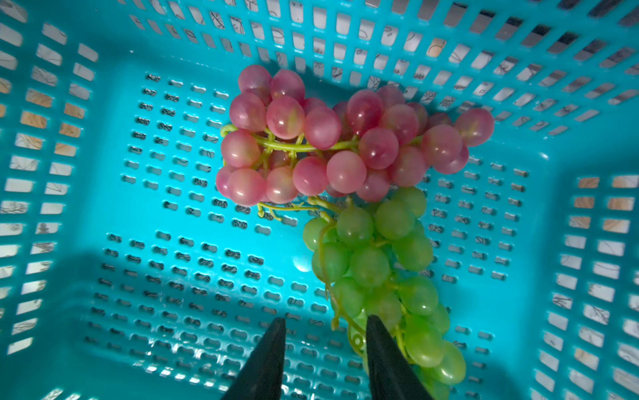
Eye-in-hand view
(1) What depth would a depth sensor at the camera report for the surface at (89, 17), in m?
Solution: 0.122
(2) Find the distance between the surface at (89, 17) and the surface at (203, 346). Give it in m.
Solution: 0.188
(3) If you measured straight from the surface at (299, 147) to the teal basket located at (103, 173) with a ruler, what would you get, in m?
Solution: 0.136
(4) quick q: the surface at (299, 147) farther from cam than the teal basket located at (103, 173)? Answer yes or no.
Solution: No.
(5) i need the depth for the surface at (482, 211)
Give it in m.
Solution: 0.144
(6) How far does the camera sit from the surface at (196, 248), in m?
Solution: 0.144
